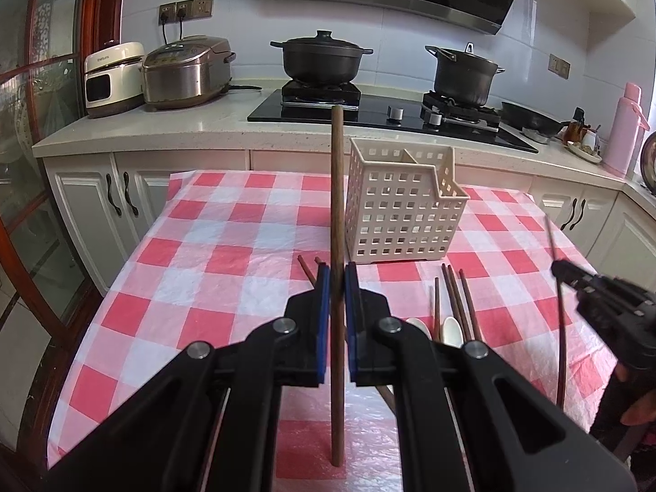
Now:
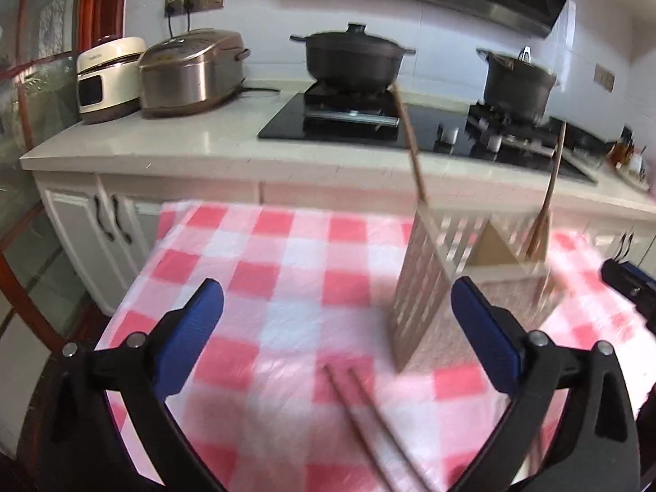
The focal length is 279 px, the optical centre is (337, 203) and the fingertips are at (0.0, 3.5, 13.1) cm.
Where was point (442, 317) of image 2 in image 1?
[366, 197]
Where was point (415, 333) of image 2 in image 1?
[352, 219]
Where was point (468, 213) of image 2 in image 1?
[388, 145]
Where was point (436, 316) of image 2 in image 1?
[361, 196]
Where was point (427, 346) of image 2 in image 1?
[363, 229]
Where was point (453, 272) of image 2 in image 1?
[364, 161]
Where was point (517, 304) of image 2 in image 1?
[421, 193]
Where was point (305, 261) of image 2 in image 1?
[284, 201]
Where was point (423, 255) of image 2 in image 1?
[355, 165]
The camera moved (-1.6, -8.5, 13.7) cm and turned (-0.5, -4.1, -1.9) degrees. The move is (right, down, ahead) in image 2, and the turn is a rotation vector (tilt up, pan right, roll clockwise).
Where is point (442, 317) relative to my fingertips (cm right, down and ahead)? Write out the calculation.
Same point in image 1: (366, 197)
Lens distortion: too large to triangulate
Estimated depth ≈ 16.7 cm
Right of the camera ≈ 7.1 cm
Down from the camera ≈ 7.6 cm
From the fingertips = (right, down, depth) - fingertips = (7.1, 7.6, 16.7) - (0.0, 3.5, 13.1) = (7.1, 4.1, 3.6) cm
Would closing now pinch that exact spot? no
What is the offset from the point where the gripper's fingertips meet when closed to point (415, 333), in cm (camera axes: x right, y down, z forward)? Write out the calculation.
Same point in image 1: (352, 219)
Lens distortion: too large to triangulate
Estimated depth ≈ 19.7 cm
Right of the camera ≈ 6.1 cm
Down from the camera ≈ 10.3 cm
From the fingertips = (right, down, depth) - fingertips = (6.1, 10.3, 19.7) - (0.0, 3.5, 13.1) = (6.1, 6.8, 6.6) cm
Would closing now pinch that exact spot? no
